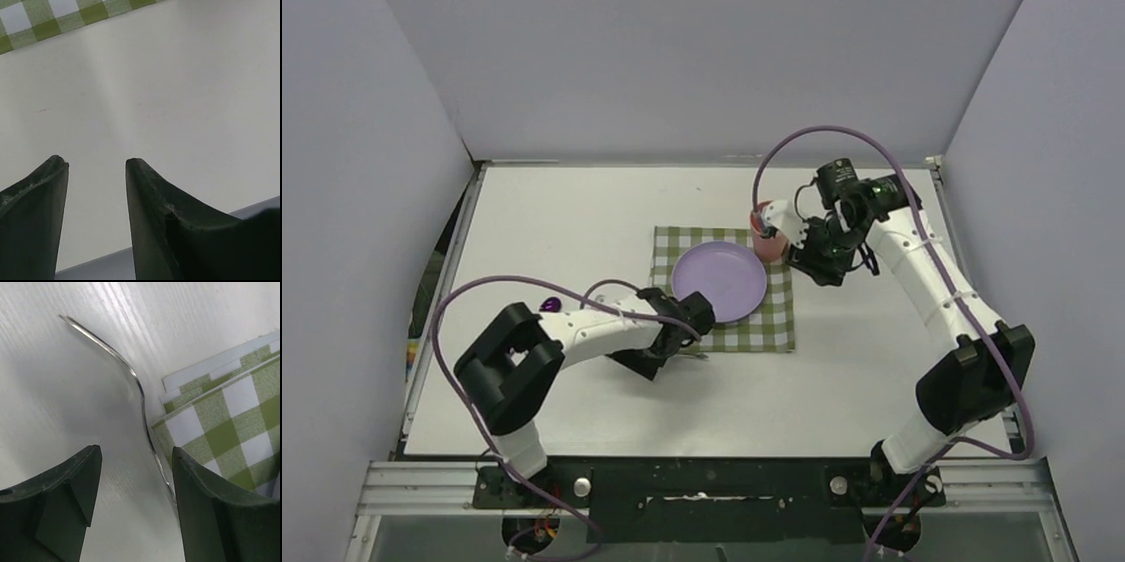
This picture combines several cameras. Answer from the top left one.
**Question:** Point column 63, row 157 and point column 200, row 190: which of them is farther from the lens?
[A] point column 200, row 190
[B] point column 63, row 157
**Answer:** [A]

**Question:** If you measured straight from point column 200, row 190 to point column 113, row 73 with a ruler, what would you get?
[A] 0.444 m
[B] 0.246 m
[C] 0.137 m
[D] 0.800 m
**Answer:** [B]

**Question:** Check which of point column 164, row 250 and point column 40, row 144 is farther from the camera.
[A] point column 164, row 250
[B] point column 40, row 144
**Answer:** [B]

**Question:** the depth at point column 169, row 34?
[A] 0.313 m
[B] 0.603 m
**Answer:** [A]

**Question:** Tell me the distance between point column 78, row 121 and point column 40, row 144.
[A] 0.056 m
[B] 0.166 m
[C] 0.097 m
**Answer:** [A]

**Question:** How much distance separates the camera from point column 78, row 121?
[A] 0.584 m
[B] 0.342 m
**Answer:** [B]

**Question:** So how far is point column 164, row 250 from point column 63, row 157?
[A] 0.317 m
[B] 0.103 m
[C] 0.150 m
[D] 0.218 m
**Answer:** [A]

